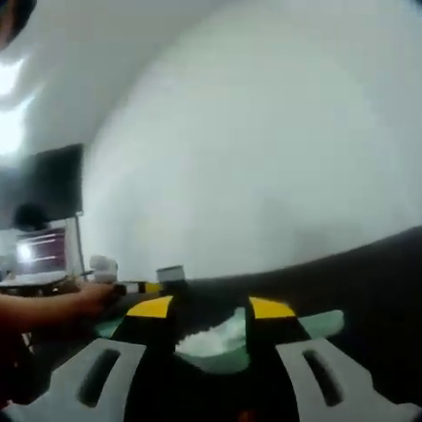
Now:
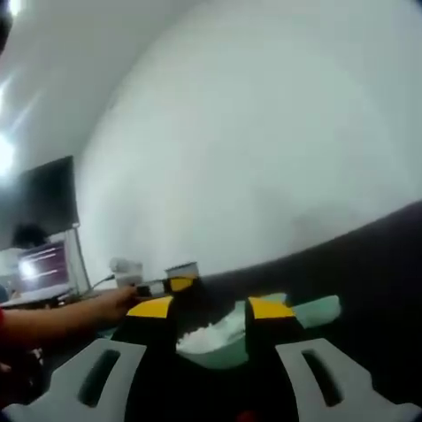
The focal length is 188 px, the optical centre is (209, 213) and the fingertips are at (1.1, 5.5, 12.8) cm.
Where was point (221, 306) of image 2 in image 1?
[220, 311]
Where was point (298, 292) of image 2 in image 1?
[301, 304]
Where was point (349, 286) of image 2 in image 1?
[353, 302]
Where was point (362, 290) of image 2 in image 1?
[365, 307]
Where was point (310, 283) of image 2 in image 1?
[311, 295]
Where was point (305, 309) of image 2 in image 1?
[309, 321]
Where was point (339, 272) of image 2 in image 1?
[341, 287]
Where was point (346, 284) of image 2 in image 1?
[350, 300]
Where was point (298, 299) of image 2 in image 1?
[302, 311]
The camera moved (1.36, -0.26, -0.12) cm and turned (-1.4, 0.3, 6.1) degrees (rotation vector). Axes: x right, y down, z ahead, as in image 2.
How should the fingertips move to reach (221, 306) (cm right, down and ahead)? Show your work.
Match in image 1: (220, 311)
Lens distortion: too large to triangulate
Depth by eye ~ 33.5 cm
Right of the camera ~ 2.4 cm
Down from the camera ~ 18.3 cm
Offset = (right, down, depth) - fingertips = (2.4, 18.3, 33.5) - (1.1, 5.5, 12.8) = (1.3, 12.8, 20.7) cm
Between the fingers? no
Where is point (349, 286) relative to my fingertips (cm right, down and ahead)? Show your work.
Match in image 1: (353, 302)
Lens distortion: too large to triangulate
Depth by eye ~ 18.1 cm
Right of the camera ~ 18.4 cm
Down from the camera ~ 9.6 cm
Offset = (right, down, depth) - fingertips = (18.4, 9.6, 18.1) - (1.1, 5.5, 12.8) = (17.3, 4.1, 5.3) cm
Between the fingers? no
